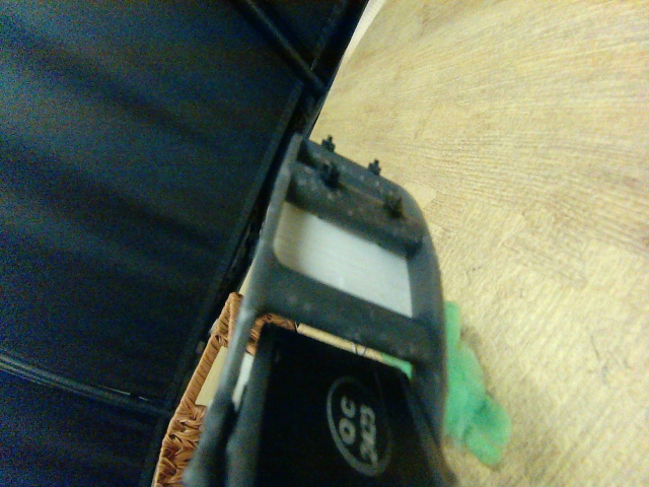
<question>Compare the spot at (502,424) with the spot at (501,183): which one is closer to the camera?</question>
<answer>the spot at (502,424)</answer>
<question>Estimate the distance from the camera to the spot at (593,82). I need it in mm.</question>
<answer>141 mm</answer>
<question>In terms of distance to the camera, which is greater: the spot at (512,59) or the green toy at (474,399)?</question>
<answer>the spot at (512,59)</answer>
